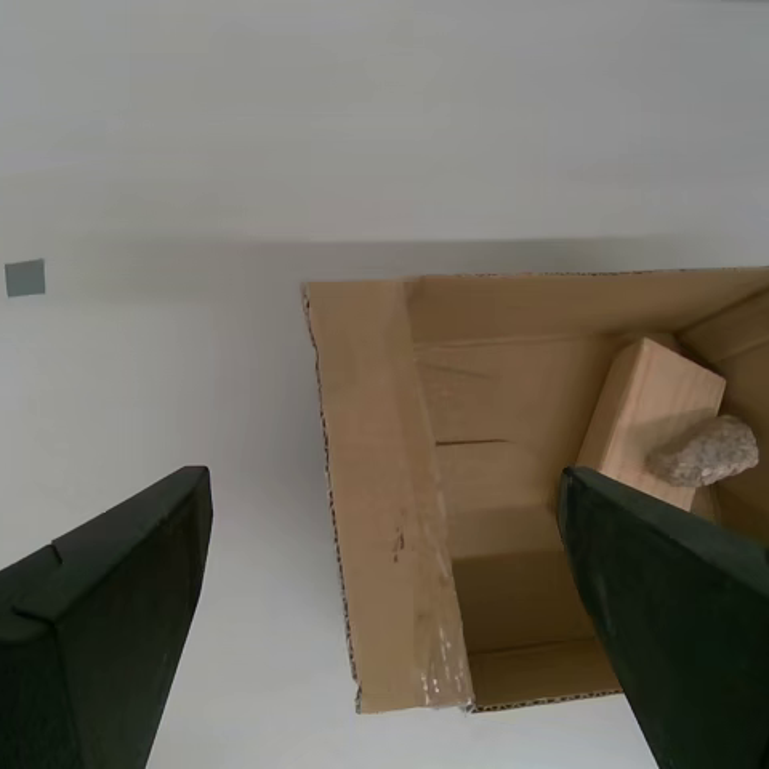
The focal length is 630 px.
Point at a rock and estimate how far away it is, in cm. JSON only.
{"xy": [718, 447], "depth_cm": 34.6}
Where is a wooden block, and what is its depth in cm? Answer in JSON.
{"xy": [657, 393], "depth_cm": 38.4}
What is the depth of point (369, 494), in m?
0.238
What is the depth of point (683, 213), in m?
0.465
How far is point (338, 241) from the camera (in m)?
0.430
